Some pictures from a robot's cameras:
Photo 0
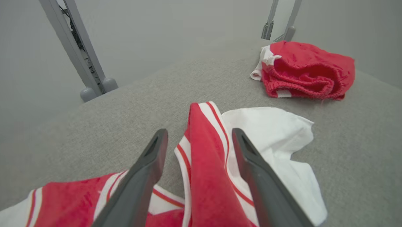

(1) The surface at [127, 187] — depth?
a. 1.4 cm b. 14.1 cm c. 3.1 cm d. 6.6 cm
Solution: d.
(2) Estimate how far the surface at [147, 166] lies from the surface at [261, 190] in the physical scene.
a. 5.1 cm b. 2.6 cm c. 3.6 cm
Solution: a.
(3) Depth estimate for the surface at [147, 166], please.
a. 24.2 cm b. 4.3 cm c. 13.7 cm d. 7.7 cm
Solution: d.
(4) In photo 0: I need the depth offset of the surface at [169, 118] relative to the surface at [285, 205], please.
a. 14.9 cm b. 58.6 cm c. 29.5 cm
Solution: a.
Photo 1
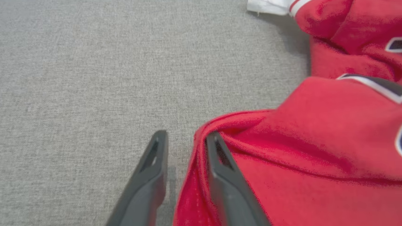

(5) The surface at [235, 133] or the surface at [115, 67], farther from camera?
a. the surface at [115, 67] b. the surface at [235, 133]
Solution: a.
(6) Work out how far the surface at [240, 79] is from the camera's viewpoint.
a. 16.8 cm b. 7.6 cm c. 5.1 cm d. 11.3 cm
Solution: a.
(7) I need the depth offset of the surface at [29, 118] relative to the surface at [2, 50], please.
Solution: -2.8 cm.
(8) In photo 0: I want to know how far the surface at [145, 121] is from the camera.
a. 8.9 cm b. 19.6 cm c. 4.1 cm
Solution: b.
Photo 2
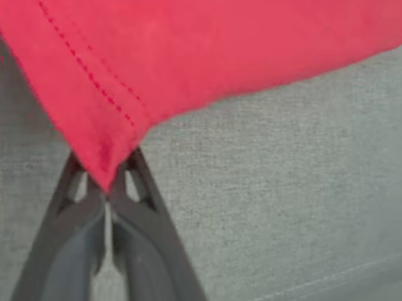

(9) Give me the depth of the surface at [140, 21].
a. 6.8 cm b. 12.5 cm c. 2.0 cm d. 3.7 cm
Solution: b.
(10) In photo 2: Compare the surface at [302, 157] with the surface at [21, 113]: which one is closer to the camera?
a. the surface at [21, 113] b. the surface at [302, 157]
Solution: a.
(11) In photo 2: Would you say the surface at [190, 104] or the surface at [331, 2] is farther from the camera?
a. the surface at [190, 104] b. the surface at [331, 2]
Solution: b.
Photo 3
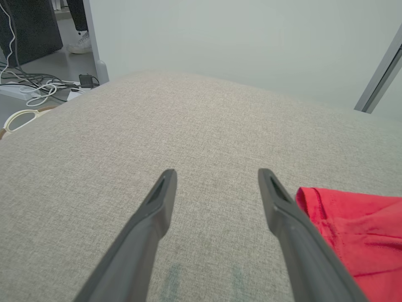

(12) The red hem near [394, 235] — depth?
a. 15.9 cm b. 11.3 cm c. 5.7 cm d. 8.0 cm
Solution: a.
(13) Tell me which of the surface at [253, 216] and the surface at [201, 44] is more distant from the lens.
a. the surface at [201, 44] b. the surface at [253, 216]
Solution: a.
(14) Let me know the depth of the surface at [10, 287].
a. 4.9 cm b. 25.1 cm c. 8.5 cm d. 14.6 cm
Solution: d.
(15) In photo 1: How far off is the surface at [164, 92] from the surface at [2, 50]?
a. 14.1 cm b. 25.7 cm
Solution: a.
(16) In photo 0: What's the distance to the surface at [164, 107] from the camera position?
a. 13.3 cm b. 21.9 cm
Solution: b.
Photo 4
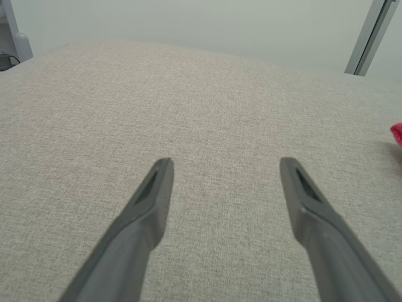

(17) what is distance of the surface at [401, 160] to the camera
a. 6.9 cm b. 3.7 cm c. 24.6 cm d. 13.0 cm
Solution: c.
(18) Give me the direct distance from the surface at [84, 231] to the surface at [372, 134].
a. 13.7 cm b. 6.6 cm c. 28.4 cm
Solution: c.
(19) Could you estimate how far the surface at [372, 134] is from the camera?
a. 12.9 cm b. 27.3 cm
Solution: b.
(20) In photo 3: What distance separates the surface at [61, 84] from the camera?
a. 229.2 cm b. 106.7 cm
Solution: b.
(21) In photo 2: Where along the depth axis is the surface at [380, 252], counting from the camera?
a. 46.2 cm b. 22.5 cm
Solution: b.
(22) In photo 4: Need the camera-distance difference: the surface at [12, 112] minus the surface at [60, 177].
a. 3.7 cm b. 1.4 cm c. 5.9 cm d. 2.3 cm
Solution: c.
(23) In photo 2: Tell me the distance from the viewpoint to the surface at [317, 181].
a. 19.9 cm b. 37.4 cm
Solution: a.
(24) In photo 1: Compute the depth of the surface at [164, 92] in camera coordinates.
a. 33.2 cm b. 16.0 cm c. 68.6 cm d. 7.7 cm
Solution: b.
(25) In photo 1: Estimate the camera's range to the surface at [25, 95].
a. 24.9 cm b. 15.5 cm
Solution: b.
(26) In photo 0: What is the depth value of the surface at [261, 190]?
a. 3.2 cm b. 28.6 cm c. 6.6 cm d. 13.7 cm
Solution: c.
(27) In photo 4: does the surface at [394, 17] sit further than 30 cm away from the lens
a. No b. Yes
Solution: b.
